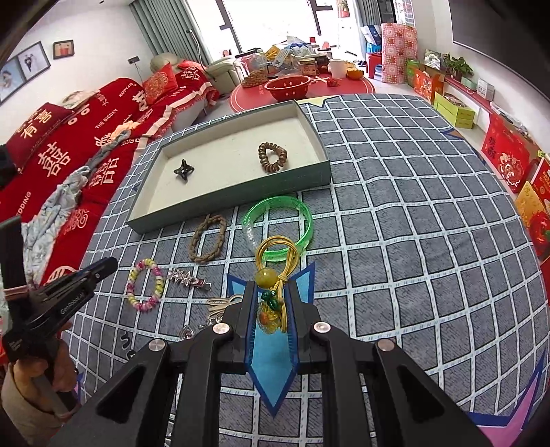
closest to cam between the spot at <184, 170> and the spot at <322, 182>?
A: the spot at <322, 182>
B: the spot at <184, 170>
A

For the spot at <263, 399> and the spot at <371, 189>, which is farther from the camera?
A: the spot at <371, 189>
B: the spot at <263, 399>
A

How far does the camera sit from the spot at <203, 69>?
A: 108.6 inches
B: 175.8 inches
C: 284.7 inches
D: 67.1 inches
D

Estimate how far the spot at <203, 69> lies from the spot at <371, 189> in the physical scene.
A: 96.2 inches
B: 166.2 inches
A

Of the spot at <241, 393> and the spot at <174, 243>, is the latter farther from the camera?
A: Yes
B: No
A

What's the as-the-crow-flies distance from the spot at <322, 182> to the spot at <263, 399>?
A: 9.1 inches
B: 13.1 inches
A

